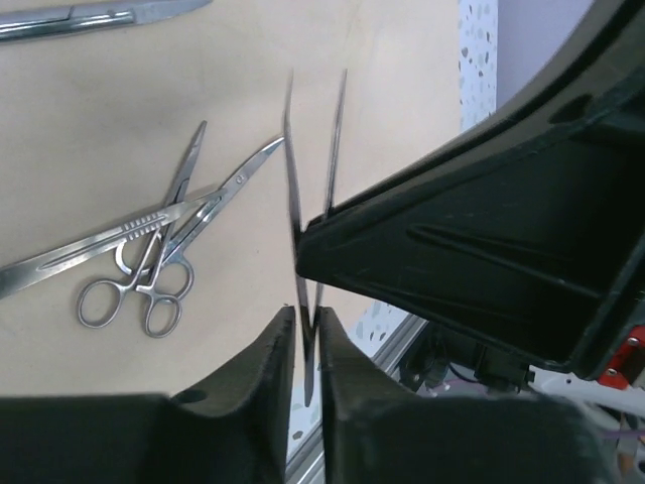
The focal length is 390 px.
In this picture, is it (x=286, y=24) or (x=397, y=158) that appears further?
(x=397, y=158)

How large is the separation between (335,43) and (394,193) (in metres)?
0.244

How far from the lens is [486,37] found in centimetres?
53.7

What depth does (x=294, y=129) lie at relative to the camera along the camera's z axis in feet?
0.946

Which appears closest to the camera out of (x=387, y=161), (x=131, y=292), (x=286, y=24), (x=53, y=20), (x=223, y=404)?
(x=223, y=404)

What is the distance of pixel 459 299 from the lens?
0.116m

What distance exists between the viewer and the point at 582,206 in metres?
0.098

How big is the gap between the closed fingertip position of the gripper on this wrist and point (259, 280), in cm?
14.5

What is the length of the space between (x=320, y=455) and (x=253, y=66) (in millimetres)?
363

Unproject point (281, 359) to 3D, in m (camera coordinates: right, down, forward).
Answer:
(-0.012, 0.030, 0.104)

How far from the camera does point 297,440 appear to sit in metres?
0.364

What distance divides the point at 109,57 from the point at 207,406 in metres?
0.188

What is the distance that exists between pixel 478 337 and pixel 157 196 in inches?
7.15

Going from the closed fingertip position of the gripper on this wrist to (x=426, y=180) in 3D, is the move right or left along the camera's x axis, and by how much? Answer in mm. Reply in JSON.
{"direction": "right", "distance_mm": 34}

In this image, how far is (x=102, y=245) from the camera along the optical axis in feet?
0.648

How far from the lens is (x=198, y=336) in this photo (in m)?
0.254

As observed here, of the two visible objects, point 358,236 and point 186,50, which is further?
point 186,50

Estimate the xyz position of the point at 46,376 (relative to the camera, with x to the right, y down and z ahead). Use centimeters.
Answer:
(-13.7, 6.4, 18.8)

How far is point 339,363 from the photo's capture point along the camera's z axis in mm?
90

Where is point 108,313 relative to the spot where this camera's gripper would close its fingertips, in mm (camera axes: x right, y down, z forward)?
(-108, 11, 58)

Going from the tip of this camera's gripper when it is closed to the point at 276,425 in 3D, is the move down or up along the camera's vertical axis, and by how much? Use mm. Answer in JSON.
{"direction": "down", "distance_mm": 18}

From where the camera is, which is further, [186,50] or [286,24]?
[286,24]

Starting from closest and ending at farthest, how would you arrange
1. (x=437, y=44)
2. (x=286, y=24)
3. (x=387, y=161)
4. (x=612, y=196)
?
1. (x=612, y=196)
2. (x=286, y=24)
3. (x=387, y=161)
4. (x=437, y=44)

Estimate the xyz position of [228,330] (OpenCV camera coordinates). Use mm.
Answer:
(-70, 59, 273)

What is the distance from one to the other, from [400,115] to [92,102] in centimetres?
28.8

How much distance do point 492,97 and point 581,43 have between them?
0.555m

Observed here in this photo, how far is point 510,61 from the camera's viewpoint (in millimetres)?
597
